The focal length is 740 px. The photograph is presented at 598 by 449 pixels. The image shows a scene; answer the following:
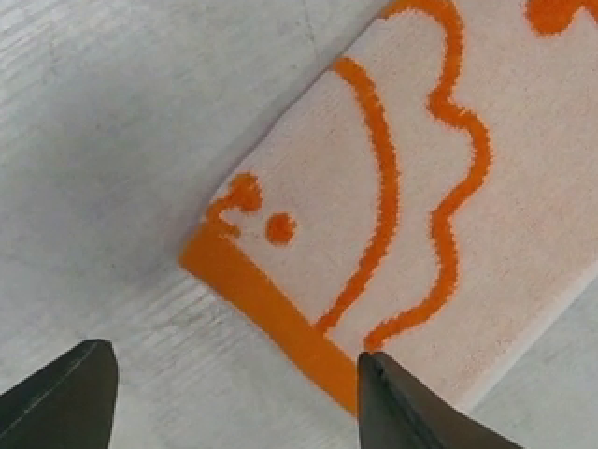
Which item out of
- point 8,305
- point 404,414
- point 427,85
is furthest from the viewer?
point 427,85

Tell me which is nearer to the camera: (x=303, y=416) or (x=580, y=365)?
(x=303, y=416)

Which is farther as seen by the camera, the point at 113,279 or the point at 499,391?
the point at 499,391

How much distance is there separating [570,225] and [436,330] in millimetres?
60

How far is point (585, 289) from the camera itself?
27.8 cm

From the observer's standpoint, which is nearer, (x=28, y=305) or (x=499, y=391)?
(x=28, y=305)

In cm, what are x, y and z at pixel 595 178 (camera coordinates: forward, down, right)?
(26.0, -1.5, 10.2)

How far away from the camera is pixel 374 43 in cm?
23.2

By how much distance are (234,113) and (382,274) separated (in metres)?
0.071

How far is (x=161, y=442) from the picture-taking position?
9.35 inches

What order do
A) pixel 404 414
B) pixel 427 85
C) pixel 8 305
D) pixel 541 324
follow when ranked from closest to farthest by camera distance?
1. pixel 404 414
2. pixel 8 305
3. pixel 427 85
4. pixel 541 324

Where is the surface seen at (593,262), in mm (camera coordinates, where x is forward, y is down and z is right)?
(268, 14, 105)

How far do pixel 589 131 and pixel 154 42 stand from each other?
147mm

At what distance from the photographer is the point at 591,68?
0.825 ft

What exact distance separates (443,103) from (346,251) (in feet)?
0.184

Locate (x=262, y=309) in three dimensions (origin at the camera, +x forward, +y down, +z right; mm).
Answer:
(236, 28, -12)

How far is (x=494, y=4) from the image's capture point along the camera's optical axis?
23.9 cm

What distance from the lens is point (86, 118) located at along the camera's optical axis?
21.2 centimetres

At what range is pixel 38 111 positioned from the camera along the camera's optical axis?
0.208 meters

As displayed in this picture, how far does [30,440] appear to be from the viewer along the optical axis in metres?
0.096

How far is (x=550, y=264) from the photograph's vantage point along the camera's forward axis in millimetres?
262

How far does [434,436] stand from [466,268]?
16.2 cm
